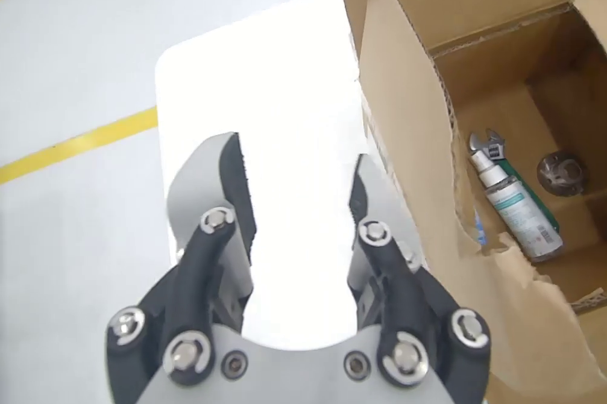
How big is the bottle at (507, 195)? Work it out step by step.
Physical span ≈ 14.3 cm
Endpoints: (475, 152), (551, 256)
Span in the image = √((551 - 475)² + (256 - 152)²) = 129 px
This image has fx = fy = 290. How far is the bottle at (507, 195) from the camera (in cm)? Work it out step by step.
Depth = focal length × physical span / span in the image = 290 × 14.3 / 129 = 32.1 cm
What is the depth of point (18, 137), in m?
1.436
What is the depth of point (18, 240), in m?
1.283
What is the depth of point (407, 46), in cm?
14.8
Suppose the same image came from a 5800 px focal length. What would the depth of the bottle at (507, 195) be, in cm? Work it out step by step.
Depth = focal length × physical span / span in the image = 5800 × 14.3 / 129 = 642.9 cm
